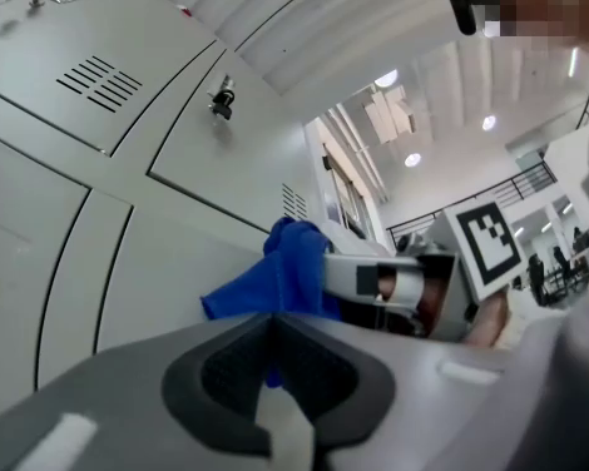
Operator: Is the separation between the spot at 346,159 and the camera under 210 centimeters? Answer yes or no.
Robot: no
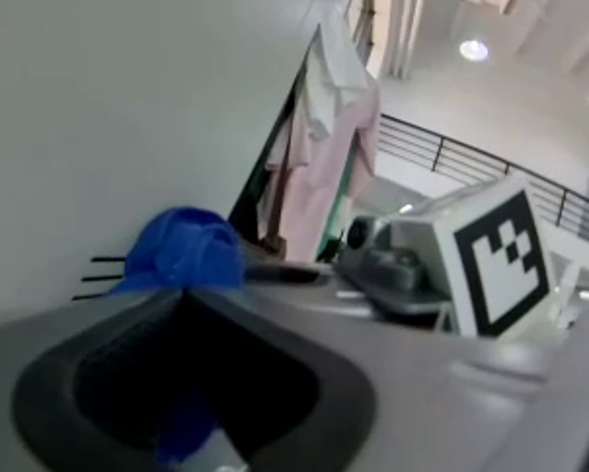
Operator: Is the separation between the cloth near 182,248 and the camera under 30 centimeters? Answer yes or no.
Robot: yes
